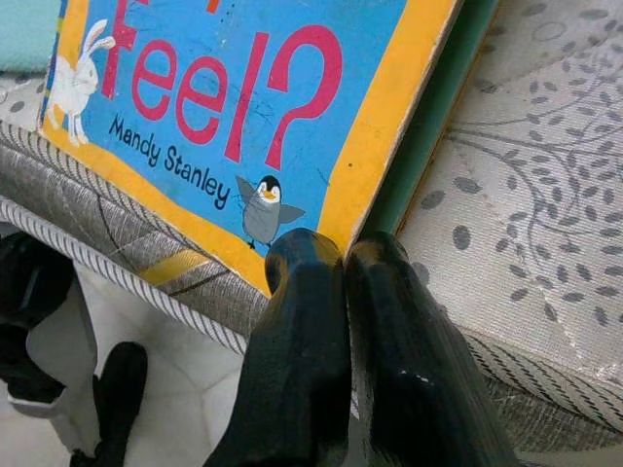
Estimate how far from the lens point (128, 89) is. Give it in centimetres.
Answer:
14.9
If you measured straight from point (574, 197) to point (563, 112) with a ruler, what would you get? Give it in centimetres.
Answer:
3.0
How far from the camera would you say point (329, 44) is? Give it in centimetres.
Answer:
10.6
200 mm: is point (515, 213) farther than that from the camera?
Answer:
Nope
